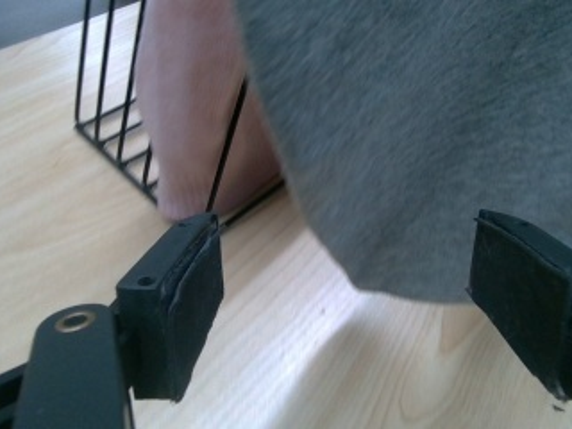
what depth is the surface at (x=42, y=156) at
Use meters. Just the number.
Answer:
0.298
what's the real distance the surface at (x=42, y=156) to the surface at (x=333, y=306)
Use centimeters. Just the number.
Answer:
24.3
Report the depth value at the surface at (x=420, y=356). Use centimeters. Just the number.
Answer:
20.6
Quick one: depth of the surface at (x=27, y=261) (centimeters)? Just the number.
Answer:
24.1
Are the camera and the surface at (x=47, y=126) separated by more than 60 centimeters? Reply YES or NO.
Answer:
NO
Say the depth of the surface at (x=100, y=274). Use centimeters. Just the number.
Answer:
23.6
